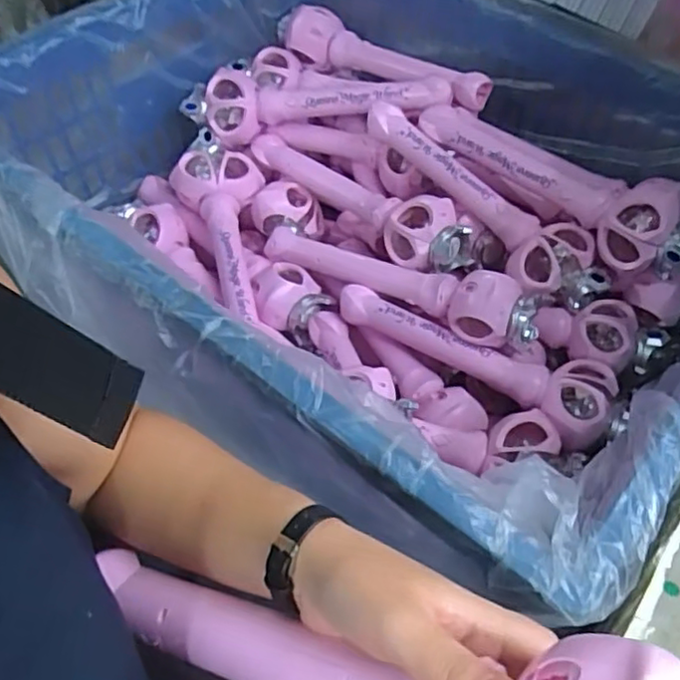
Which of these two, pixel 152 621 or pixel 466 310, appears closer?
pixel 152 621

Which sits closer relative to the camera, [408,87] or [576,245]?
[576,245]

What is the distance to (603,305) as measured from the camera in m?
0.756

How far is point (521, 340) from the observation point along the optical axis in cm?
72.5

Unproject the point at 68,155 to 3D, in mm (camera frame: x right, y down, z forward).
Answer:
(-354, -240, 863)

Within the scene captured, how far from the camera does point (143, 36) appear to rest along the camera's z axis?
83.5cm

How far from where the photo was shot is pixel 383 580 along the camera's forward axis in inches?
10.76

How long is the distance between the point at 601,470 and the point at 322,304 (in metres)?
0.407

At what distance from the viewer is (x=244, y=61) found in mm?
956

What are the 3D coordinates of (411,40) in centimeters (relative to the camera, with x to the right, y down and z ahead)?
(10.2, -42.0, 90.9)

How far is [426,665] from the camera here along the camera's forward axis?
24.4 centimetres

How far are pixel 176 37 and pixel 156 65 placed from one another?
5.4 centimetres

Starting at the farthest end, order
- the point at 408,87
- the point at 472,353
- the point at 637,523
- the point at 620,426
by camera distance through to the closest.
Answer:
1. the point at 408,87
2. the point at 472,353
3. the point at 620,426
4. the point at 637,523

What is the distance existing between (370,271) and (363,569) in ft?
1.785

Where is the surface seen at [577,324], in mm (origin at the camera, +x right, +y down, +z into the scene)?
(287, -19, 766)

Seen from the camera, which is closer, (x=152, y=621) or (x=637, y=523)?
(x=152, y=621)

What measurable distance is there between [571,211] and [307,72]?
449 millimetres

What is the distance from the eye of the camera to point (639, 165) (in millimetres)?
797

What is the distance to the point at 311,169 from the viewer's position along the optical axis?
2.939 feet

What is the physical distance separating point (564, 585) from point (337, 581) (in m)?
0.170

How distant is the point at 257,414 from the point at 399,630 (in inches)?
11.15

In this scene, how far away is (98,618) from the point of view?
0.893 ft

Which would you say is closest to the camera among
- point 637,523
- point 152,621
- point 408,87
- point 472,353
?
point 152,621
